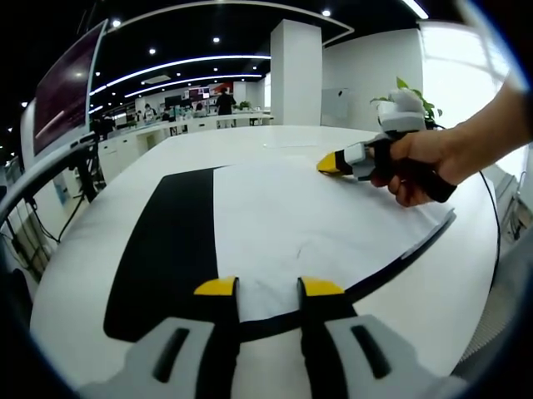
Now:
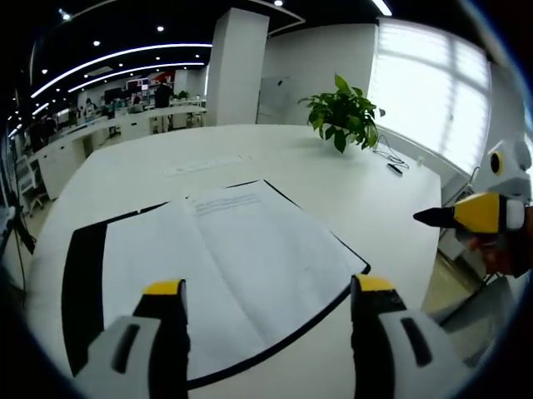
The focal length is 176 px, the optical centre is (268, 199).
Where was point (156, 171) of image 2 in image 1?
[254, 144]
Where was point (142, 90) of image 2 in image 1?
[204, 98]
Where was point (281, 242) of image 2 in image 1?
hidden
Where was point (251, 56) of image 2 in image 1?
[310, 65]
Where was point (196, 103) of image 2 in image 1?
[258, 112]
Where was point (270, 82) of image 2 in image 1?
[330, 93]
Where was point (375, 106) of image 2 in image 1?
[433, 106]
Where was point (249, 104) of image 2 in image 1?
[313, 112]
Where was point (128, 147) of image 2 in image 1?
[210, 133]
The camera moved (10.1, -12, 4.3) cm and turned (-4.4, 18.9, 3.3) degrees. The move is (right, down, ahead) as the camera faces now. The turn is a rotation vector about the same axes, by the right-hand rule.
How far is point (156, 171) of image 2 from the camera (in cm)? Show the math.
Same point in image 1: (254, 144)
Lens distortion: too large to triangulate
Depth ≈ 42.6 cm
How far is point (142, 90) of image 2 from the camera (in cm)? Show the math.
Same point in image 1: (204, 98)
Lens distortion: too large to triangulate
Depth ≈ 301.2 cm
